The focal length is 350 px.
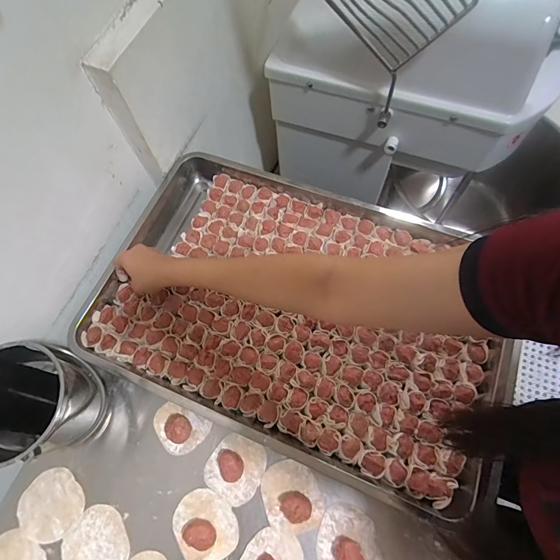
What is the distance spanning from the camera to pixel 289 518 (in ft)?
1.45

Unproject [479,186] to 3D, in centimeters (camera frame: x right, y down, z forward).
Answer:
(61.1, -28.7, 107.5)

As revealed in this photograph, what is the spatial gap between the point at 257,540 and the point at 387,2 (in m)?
0.72

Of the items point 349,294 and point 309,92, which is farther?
point 309,92

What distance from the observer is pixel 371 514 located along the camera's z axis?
45.1 centimetres

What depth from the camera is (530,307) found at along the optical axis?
0.721ft

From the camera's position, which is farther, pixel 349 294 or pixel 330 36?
pixel 330 36

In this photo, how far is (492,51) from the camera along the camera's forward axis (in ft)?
1.69

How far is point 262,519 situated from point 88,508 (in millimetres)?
232

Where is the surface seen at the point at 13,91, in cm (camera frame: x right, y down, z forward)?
(-28.0, -19.7, 36.8)

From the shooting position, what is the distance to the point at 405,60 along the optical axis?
0.53m

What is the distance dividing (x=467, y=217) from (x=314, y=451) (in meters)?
1.00

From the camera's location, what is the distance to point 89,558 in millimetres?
446

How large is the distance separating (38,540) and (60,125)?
52.8 centimetres

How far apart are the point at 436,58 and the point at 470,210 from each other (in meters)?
0.74

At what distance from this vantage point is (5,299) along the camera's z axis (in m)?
0.43

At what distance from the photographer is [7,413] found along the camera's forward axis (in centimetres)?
44.7

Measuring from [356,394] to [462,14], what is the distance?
51.4 cm

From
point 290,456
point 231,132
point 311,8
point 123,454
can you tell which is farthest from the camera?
point 231,132

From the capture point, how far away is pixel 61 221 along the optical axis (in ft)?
1.49

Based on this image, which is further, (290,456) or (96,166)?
(96,166)

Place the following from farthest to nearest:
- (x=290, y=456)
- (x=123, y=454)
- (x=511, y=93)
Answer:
1. (x=511, y=93)
2. (x=123, y=454)
3. (x=290, y=456)

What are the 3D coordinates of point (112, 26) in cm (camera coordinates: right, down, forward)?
(-21.5, -32.5, 45.0)
